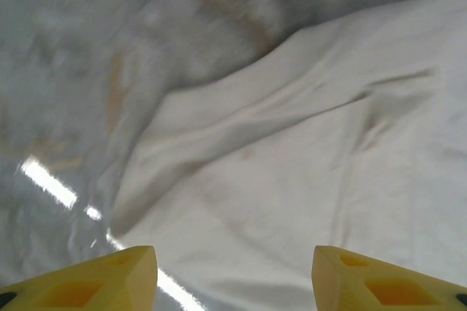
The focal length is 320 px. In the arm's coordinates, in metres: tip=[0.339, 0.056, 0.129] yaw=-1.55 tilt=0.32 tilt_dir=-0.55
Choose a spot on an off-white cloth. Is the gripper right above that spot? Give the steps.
Off-white cloth: at (342, 142)
Where the gripper would land: (204, 169)
Gap right in the image ≈ 0.093 m
Gap up in the image ≈ 0.014 m
Image right, in the arm's axes = (cos(yaw), sin(yaw)) = (cos(-1.55), sin(-1.55)) = (0.021, -1.000)
Image up, in the arm's axes = (-sin(yaw), cos(yaw)) = (1.000, 0.021)
Move = gap right × image right + gap up × image up = 0.093 × (0.021, -1.000) + 0.014 × (1.000, 0.021) = (0.016, -0.093) m
Goal = tip + move = (0.339, 0.056) + (0.016, -0.093) = (0.355, -0.037) m
Length of the move = √(0.016² + (-0.093)²) = 0.094 m
Lined up (within 0.02 m)? 0.094 ≥ 0.02, so no
